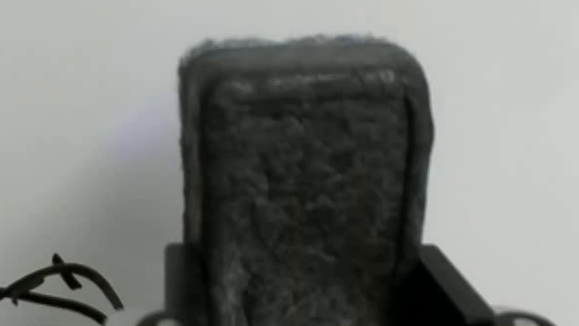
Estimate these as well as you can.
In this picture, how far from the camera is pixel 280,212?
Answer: around 5.9 inches
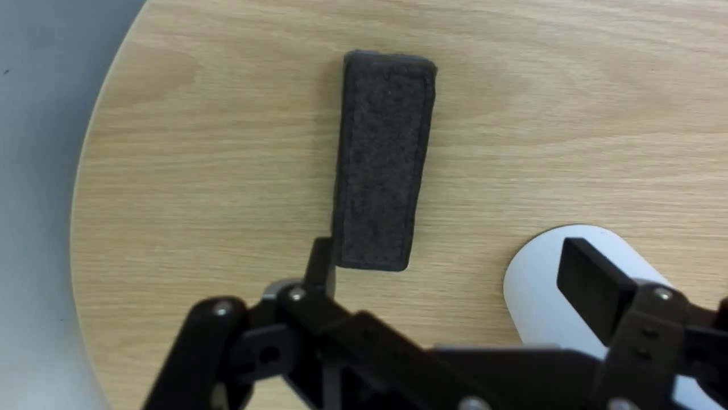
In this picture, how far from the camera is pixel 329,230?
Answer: around 11.2 inches
